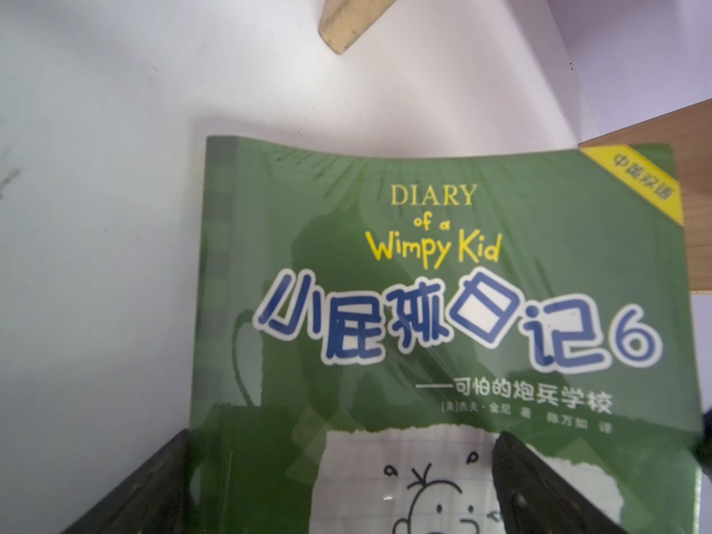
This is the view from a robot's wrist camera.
1. What is the remaining forward travel for the fingers to reach the green book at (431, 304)? Give it in cm. Say it as you would aloud.
Two centimetres
2. how to center the jaws on the green book? left or right, up or down, how much
Give it in cm. Say it as you would aloud.
Right three centimetres, up four centimetres
